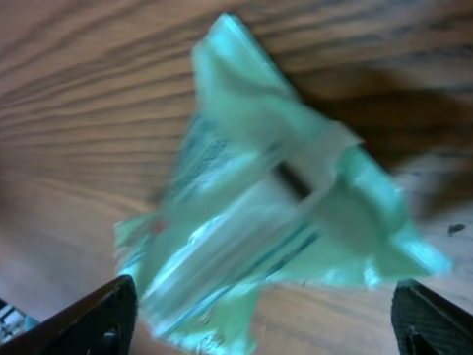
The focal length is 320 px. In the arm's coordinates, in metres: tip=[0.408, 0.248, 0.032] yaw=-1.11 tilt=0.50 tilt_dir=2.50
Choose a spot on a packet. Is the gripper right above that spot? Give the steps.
Packet: at (282, 212)
Spot straight below the gripper: (306, 213)
Offset right in the picture ≈ 0.004 m
Offset up in the picture ≈ 0.030 m
Picture right, in the arm's axes = (cos(yaw), sin(yaw)) = (cos(-1.11), sin(-1.11)) = (0.445, -0.896)
Picture up, in the arm's axes = (-sin(yaw), cos(yaw)) = (0.896, 0.445)
Move = offset right · picture right + offset up · picture up = 0.004 · (0.445, -0.896) + 0.030 · (0.896, 0.445) = (0.029, 0.010) m
New position = tip + move = (0.408, 0.248) + (0.029, 0.010) = (0.437, 0.258) m
Distance to move = √(0.029² + 0.010²) = 0.031 m
Lined up (within 0.02 m)? 0.031 ≥ 0.02, so no
